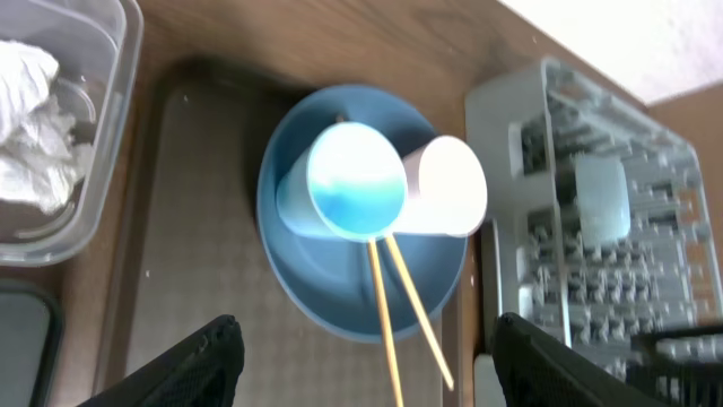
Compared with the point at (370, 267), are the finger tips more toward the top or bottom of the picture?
The finger tips are closer to the bottom edge than the point at (370, 267).
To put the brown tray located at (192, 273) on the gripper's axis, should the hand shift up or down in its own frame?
In the gripper frame, pointing straight at the brown tray located at (192, 273) requires the gripper to move down.
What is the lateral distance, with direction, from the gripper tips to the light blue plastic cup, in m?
0.016 m to the left to line up with the light blue plastic cup.
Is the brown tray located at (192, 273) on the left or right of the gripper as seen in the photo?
Looks like left.
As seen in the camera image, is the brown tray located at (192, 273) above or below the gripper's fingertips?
The brown tray located at (192, 273) appears above the gripper's fingertips in the camera image.
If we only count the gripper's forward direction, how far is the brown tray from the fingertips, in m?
That'd be 0.135 m.
